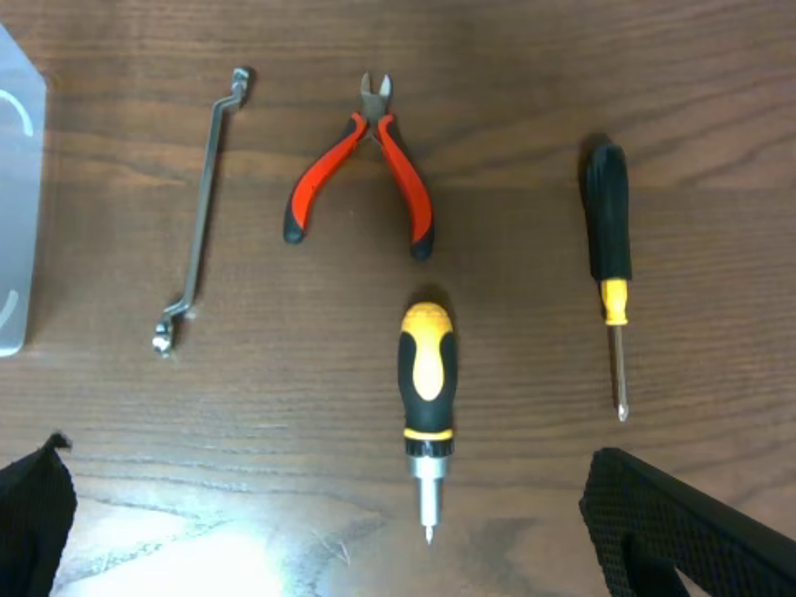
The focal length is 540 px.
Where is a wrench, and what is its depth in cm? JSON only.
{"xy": [231, 101], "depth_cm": 30.6}
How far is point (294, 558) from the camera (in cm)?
27.6
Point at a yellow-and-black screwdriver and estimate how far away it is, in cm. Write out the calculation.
Location: (425, 339)
Edge pixels: (427, 302), (427, 543)
Span in pixels = 543 − 302 = 241 px
Physical span ≈ 12.4 cm
Distance = focal length × physical span ÷ span in pixels = 540 × 12.4 ÷ 241 = 27.8 cm
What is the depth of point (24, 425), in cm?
28.4
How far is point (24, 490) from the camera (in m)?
0.081
